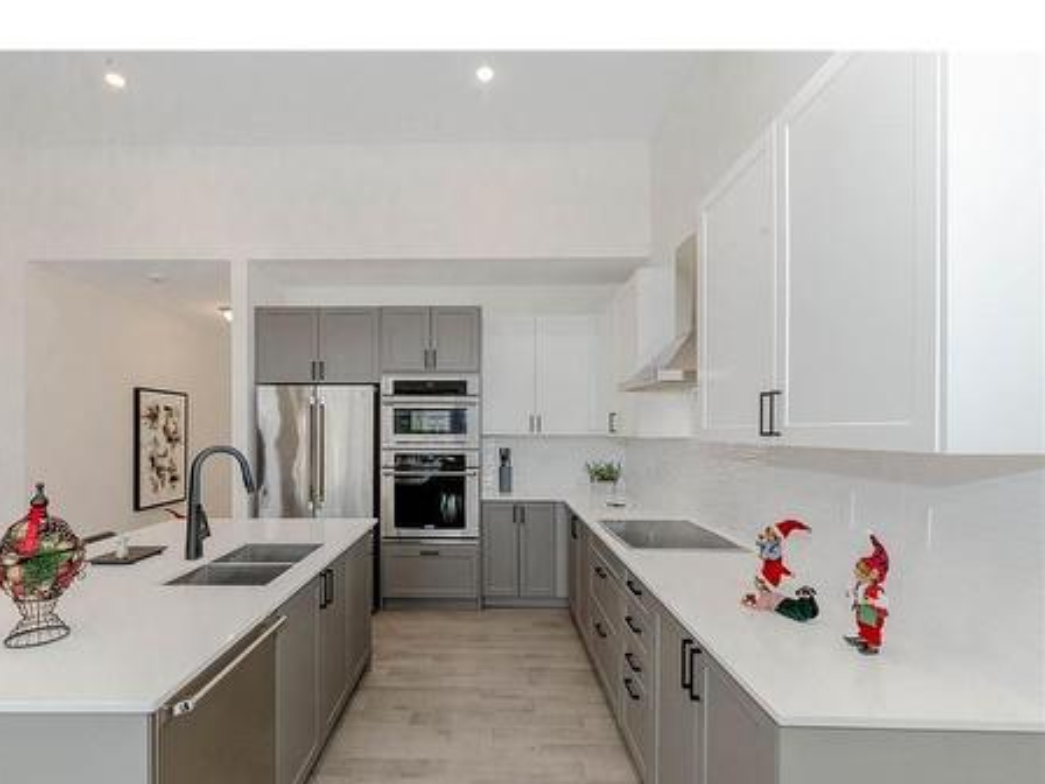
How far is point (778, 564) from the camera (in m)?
1.760
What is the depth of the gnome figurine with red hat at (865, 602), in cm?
142.0
